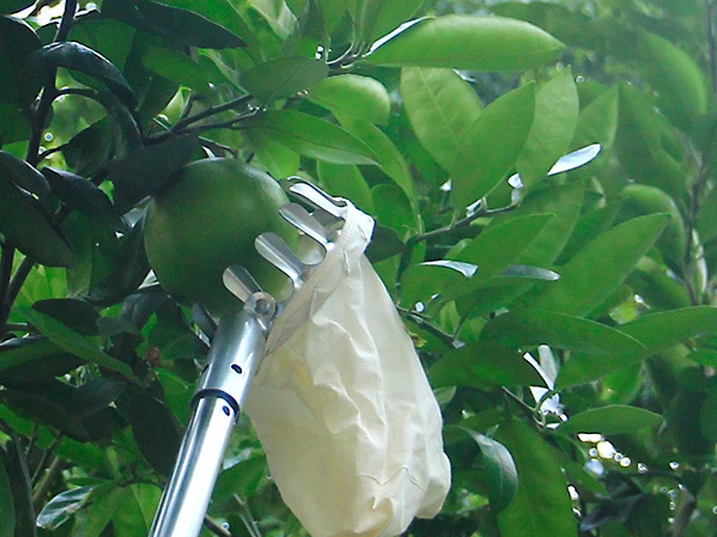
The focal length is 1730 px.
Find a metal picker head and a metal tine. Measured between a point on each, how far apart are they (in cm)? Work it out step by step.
Metal picker head: at (283, 254), depth ≈ 100.6 cm
Metal tine: at (281, 257), depth ≈ 100.5 cm
Difference across the image ≈ 0.2 cm
Depth difference = 100.6 - 100.5 = 0.1 cm
Straight-line distance = √(difference across the image² + depth difference²) = √(0.2² + 0.1²) = 0.2 cm
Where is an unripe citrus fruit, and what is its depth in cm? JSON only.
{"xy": [214, 231], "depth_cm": 104.8}
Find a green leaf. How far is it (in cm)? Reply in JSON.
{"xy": [468, 43], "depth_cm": 104.9}
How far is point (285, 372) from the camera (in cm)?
108.6
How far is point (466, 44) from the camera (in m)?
1.048
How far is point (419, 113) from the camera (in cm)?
125.3
